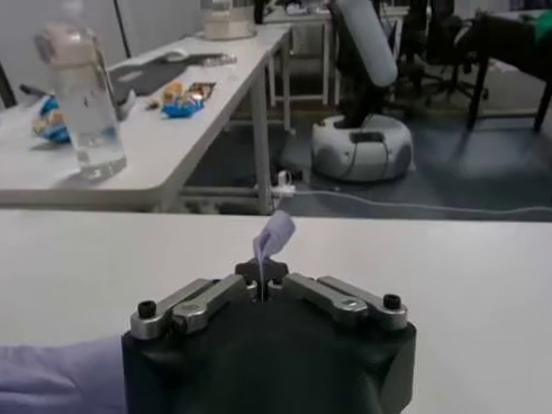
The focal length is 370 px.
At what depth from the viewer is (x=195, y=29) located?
409.3 cm

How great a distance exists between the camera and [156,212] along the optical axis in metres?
0.521

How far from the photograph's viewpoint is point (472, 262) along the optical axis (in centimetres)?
34.2

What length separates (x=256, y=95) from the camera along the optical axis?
1585mm

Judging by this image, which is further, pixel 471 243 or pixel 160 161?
pixel 160 161

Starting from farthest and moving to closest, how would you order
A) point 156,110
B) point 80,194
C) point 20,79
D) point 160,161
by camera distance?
point 20,79 > point 156,110 > point 160,161 > point 80,194

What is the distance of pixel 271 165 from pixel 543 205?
1504mm

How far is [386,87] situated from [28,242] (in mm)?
1914

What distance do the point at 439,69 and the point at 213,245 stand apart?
157.38 inches

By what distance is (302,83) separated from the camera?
408.3 cm

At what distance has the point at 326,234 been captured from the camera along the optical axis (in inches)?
15.42

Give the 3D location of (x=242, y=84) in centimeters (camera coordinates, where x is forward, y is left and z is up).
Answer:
(103.9, 9.4, 33.9)

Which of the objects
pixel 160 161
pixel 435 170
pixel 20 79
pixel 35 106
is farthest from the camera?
pixel 435 170

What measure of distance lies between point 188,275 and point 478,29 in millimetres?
2806

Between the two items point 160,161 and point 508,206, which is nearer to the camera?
point 160,161

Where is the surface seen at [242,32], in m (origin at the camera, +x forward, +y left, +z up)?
(1.932, 0.176, 0.905)

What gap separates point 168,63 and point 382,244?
3.979 ft

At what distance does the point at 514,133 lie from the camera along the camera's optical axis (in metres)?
2.666

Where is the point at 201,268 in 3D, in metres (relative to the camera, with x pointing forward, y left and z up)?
(0.355, 0.071, -0.059)

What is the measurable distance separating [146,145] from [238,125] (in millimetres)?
2597

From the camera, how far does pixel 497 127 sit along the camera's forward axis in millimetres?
2769

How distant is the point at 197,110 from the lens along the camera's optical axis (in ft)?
2.673

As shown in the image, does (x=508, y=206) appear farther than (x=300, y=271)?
Yes
